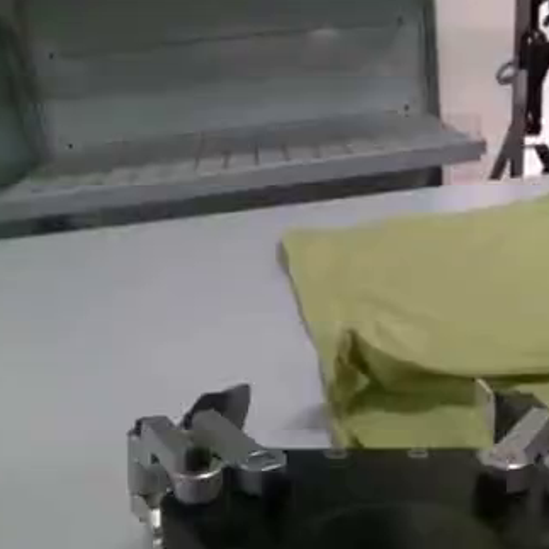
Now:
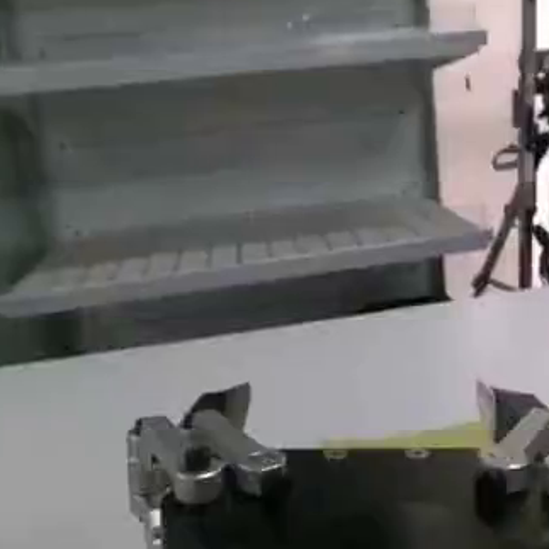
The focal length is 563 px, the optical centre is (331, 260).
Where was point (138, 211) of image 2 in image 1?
[131, 125]
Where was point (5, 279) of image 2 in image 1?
out of view
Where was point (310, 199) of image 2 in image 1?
[306, 114]
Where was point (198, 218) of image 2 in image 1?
[192, 132]
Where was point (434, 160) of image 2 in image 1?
[435, 74]
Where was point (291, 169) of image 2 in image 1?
[286, 82]
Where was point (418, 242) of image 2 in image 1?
[409, 152]
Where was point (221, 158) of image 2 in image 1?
[214, 70]
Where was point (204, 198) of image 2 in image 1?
[198, 111]
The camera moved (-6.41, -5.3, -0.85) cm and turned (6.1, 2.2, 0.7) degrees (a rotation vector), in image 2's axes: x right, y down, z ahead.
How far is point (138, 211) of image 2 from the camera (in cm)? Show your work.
Same point in image 1: (131, 125)
Lens distortion: small
Without the rotation = (131, 125) rotated by (-6.1, -2.2, -0.7) degrees = (109, 188)
Parallax in x = 109 − 138 = -29 px
Pixels from centre = 109 − 331 = -222 px
Depth = (focal length × move right − pixels from centre × move ahead) ÷ parallax = (563 × (-6.41) − (-222) × (-0.85)) ÷ (-29) = (-3608.83 − 188.7) ÷ (-29) = -3797.53 ÷ (-29) = 130.9 cm
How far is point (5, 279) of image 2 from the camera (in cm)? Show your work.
Same point in image 1: out of view, so can't triangulate
Depth ≈ 103.1 cm
